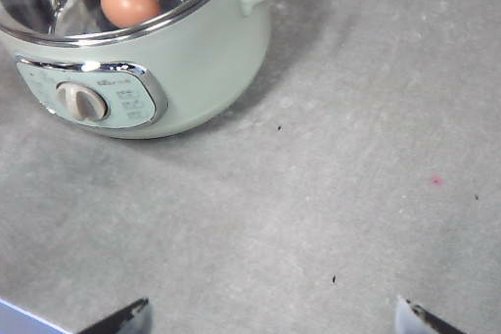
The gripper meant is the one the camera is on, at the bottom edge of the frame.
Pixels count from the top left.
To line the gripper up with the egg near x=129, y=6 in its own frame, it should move 0.144 m left and 0.113 m up.
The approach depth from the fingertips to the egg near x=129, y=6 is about 0.358 m.
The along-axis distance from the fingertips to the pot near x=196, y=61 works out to 0.280 m.
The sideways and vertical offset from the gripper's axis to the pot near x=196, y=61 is 0.071 m left and 0.066 m up.
